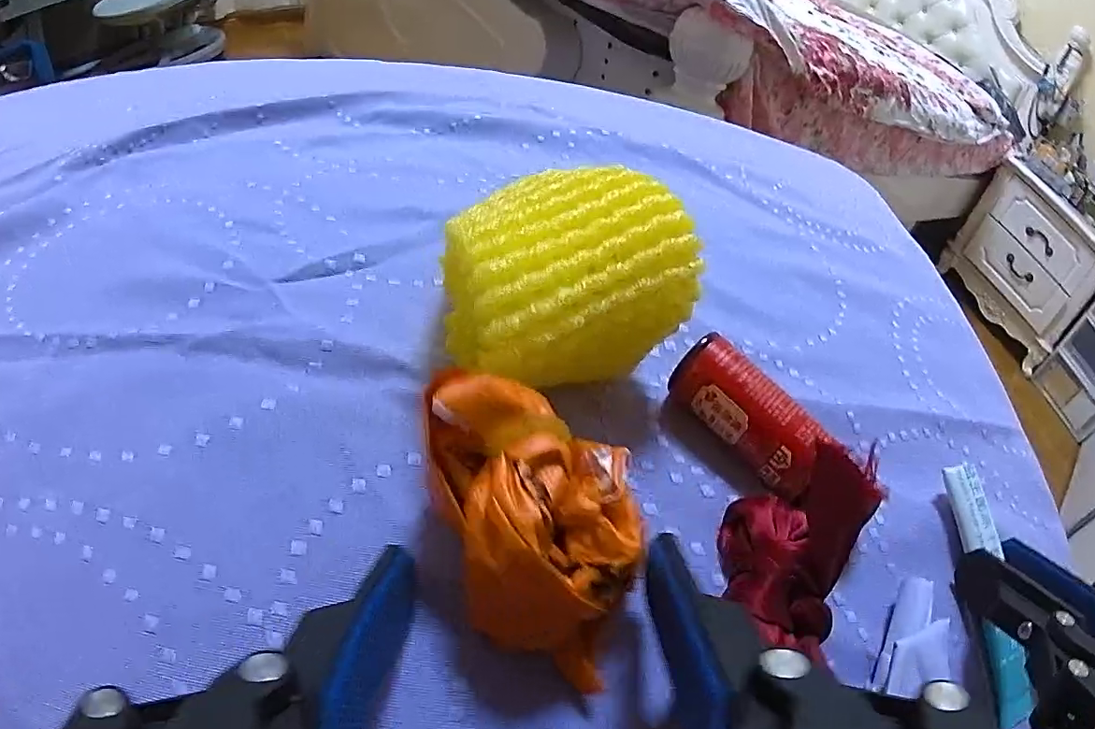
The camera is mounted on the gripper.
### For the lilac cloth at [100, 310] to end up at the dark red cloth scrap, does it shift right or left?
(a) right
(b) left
(a)

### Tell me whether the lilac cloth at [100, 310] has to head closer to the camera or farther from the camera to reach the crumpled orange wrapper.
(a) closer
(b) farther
(a)

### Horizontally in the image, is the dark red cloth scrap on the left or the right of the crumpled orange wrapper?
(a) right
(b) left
(a)

